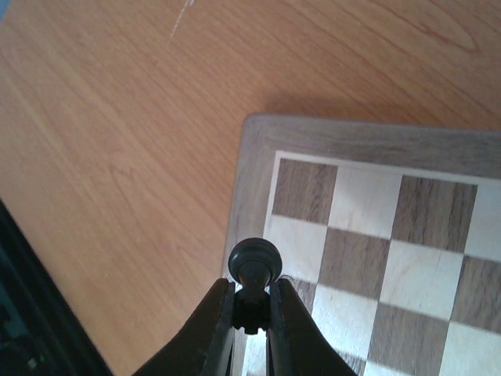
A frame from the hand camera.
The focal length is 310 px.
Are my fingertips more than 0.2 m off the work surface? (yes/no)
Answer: no
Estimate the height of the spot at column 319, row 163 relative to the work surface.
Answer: 0.025 m
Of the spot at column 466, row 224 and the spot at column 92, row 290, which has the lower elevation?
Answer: the spot at column 92, row 290
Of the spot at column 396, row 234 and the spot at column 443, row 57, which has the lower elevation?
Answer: the spot at column 443, row 57
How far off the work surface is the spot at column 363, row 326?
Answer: 0.025 m
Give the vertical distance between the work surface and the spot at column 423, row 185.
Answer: 0.025 m
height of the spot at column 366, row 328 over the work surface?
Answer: 0.025 m
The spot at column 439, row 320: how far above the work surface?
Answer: 0.025 m
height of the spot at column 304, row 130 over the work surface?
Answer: 0.024 m
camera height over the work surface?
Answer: 0.181 m
